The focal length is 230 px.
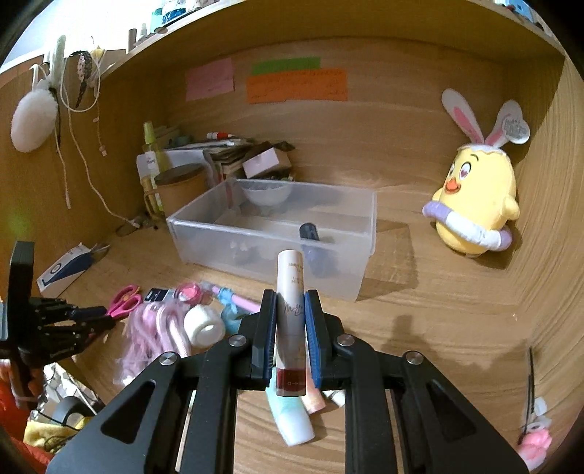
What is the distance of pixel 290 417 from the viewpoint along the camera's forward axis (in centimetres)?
13.1

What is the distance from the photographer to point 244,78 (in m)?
0.38

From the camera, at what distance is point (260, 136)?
1.469 ft

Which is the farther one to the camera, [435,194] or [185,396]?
[435,194]

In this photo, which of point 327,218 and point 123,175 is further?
point 123,175

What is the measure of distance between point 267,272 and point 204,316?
98 millimetres

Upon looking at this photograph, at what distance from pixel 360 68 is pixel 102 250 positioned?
2.038ft

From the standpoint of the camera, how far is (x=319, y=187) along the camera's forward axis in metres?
0.34

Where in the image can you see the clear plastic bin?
[263, 236]

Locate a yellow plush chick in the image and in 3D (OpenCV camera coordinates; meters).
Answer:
(475, 204), at (0.256, -0.052, 0.225)

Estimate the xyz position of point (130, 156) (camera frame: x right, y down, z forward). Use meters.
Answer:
(-0.382, -0.208, 0.424)

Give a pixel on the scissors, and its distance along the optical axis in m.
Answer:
(126, 301), 0.239 m

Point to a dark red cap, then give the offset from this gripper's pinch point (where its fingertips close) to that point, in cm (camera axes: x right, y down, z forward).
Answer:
(291, 381), offset (0.1, 3.1, -3.5)

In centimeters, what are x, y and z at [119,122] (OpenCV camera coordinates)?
(-39.3, -28.1, 36.3)

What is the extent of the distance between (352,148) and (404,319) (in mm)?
323

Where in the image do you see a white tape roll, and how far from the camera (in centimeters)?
[204,326], 18.5 centimeters

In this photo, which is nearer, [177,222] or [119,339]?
[119,339]

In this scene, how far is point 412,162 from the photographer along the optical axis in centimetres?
36.2

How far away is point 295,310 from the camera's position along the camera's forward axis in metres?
0.11

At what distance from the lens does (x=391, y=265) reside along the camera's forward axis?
288 mm

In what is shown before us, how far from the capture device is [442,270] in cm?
26.7

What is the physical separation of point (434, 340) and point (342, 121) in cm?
38.7
